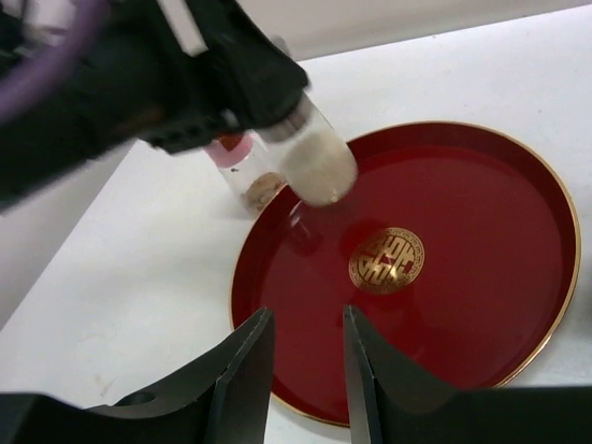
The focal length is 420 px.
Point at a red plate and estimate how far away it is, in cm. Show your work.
Position in the image: (481, 214)
Endpoints: (231, 312), (573, 221)
Apparent size = √((573 − 231)² + (312 − 221)²) = 354 px
Actual size ≈ 29.5 cm
Distance from the camera = focal length × actual size ÷ apparent size = 420 × 29.5 ÷ 354 = 35.0 cm
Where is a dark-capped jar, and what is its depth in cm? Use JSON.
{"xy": [318, 161], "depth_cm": 35.8}
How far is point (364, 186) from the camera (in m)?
0.443
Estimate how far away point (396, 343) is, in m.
0.333
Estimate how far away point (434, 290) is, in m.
0.344
